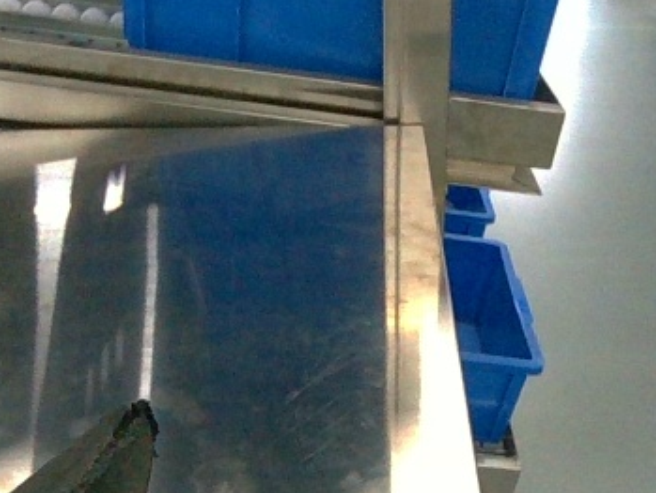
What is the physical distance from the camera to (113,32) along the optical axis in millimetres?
953

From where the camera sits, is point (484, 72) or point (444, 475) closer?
point (444, 475)

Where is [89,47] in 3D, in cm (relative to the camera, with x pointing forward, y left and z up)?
(79.1, 24.3, 20.4)

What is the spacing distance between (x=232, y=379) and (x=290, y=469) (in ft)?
0.26

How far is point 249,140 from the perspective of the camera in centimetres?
73.5

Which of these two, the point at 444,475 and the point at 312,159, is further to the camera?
the point at 312,159

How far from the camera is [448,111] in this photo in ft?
2.45

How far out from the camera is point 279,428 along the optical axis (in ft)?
1.29

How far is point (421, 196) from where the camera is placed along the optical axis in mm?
620

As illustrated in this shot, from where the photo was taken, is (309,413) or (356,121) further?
(356,121)

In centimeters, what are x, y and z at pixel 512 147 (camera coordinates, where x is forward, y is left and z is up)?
(81.6, -20.3, 10.9)

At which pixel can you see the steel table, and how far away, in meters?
[241, 352], 0.450 meters

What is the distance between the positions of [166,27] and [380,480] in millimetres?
614

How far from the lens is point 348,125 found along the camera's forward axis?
768mm

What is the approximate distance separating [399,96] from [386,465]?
45.4 cm

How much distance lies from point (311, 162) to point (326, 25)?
196 mm

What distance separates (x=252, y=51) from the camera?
82.7 cm

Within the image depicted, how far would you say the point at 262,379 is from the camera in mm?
428
